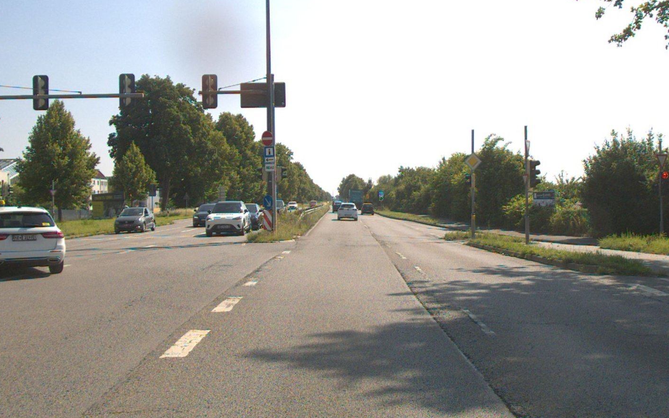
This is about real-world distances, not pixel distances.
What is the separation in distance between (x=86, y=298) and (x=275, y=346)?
212 inches

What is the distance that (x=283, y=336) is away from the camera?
8585 mm

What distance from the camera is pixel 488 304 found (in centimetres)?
1106

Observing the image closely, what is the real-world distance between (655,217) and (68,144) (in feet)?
169

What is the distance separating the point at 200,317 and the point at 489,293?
4.98 metres

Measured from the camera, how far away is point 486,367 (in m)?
7.01

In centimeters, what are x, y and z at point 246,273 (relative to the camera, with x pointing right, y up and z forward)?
(-183, -127, 1591)

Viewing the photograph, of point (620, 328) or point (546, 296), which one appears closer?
point (620, 328)

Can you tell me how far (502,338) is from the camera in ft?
27.4

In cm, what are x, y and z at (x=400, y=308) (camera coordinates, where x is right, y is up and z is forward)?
(93, -134, 1076)

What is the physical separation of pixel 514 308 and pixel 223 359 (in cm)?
486

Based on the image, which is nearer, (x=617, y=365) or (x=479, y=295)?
(x=617, y=365)

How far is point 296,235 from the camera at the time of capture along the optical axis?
105ft

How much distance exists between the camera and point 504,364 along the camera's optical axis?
7.13 meters

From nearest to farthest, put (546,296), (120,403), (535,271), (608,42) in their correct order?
(120,403) < (546,296) < (535,271) < (608,42)

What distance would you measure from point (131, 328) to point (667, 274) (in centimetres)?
999

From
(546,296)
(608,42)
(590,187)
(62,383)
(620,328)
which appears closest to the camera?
(62,383)

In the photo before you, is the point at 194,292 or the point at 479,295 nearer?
the point at 479,295

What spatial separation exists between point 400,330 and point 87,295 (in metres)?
6.17

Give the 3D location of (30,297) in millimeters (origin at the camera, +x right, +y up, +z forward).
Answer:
(-4927, -1371, 12565)

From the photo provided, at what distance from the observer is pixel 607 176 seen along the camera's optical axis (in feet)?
139

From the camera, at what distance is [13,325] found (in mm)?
9760

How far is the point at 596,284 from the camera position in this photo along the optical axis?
1361 cm
